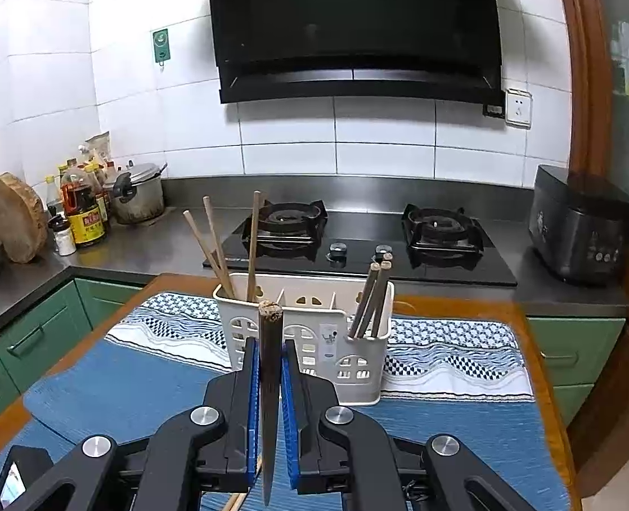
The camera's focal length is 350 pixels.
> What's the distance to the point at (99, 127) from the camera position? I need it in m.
1.188 meters
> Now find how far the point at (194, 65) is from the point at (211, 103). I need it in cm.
16.2 centimeters
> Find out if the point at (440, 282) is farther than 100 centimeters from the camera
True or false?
false
